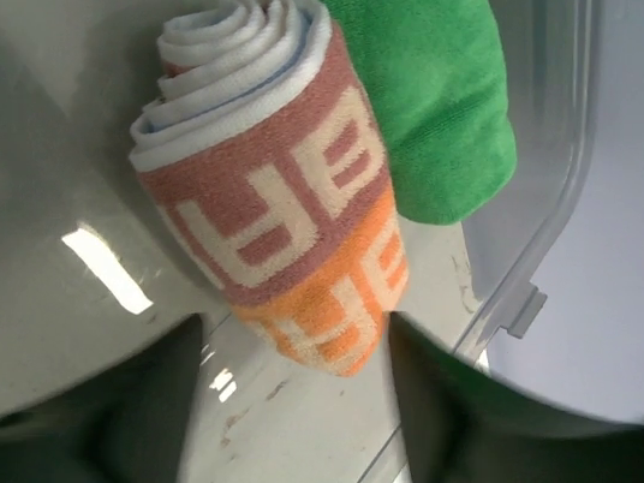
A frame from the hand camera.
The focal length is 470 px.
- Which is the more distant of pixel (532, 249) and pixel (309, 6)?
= pixel (532, 249)
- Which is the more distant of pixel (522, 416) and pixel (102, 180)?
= pixel (102, 180)
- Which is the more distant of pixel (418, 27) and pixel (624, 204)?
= pixel (624, 204)
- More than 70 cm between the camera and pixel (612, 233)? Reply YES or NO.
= NO
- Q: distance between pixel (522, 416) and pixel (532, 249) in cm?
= 22.3
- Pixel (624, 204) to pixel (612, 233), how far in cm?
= 2.7
